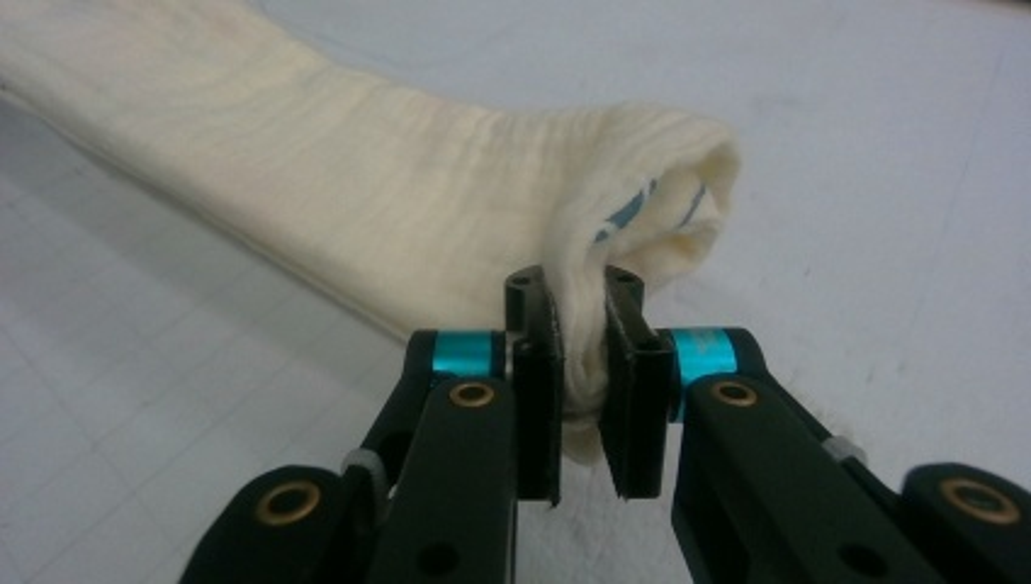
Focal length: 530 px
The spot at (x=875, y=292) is 0.0 cm above the table.
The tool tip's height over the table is 3.6 cm.
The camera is 12.8 cm above the table.
